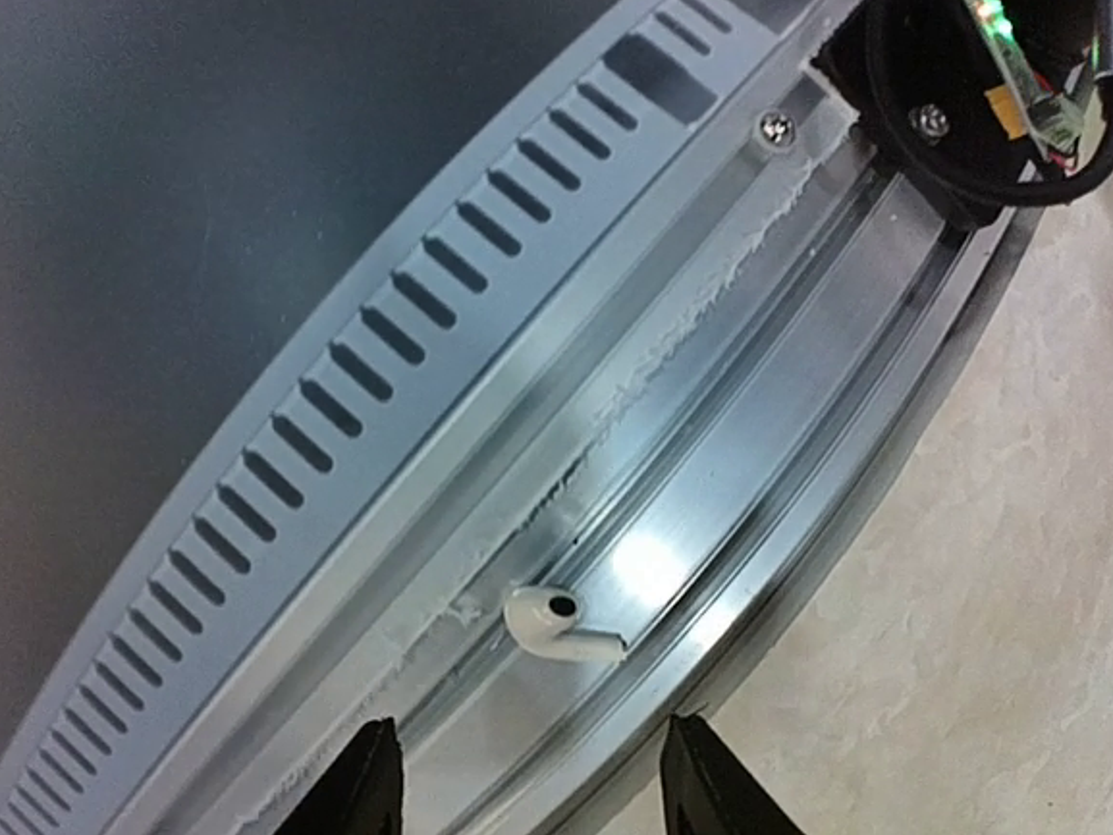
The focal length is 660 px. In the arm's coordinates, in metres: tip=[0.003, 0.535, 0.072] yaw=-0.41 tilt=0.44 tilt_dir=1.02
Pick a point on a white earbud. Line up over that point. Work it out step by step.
White earbud: at (541, 616)
Where the gripper would land: (513, 635)
Error right in the image ~ 0.007 m
Error up in the image ~ 0.006 m
Image right, in the arm's axes = (cos(yaw), sin(yaw)) = (cos(-0.41), sin(-0.41)) = (0.917, -0.399)
Image up, in the arm's axes = (-sin(yaw), cos(yaw)) = (0.399, 0.917)
Move = error right * image right + error up * image up = 0.007 * (0.917, -0.399) + 0.006 * (0.399, 0.917) = (0.009, 0.003) m
Goal = tip + move = (0.003, 0.535) + (0.009, 0.003) = (0.012, 0.538) m
Length of the move = sqrt(0.009**2 + 0.003**2) = 0.009 m
Already lined up (within 0.02 m)? 0.009 < 0.02, so yes
